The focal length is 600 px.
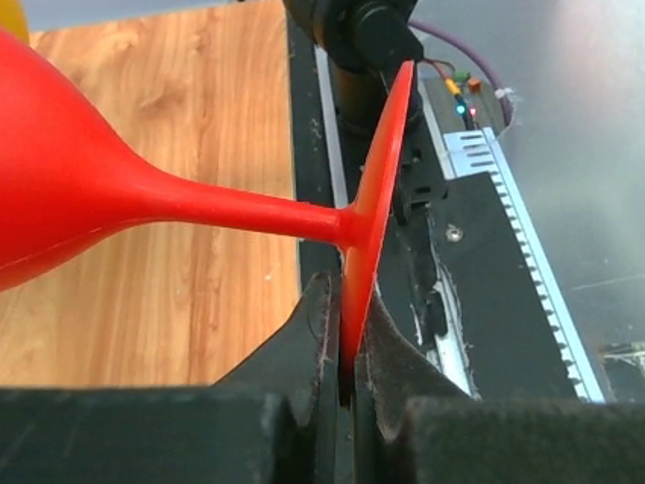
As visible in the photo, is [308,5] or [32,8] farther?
[32,8]

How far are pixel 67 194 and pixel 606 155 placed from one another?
15.66 inches

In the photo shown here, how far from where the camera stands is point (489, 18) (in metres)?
0.551

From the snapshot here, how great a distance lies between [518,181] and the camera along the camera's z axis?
41.7 centimetres

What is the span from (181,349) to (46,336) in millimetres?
93

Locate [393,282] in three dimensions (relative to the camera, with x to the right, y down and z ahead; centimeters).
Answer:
(4.6, 2.6, 37.9)

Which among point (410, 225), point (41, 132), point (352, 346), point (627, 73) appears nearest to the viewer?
point (352, 346)

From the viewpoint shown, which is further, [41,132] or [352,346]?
[41,132]

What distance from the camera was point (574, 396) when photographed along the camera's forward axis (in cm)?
31.4

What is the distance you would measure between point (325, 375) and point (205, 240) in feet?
1.128

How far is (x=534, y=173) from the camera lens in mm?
419

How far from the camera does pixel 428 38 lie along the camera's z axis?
0.543 metres

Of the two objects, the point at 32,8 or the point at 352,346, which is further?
the point at 32,8

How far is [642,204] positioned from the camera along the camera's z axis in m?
0.389

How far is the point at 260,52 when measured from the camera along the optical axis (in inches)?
22.12

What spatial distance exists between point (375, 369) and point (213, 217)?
0.193 ft

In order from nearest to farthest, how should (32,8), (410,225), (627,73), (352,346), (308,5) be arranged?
(352,346) < (308,5) < (410,225) < (627,73) < (32,8)

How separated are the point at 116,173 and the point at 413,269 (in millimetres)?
275

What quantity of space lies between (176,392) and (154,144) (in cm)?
48.4

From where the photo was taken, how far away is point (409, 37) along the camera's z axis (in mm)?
367

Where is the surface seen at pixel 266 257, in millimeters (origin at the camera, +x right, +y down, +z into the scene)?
(-37, 10, 403)

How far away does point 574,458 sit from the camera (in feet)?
0.104

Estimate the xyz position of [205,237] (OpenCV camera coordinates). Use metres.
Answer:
(-0.082, -0.003, 0.421)
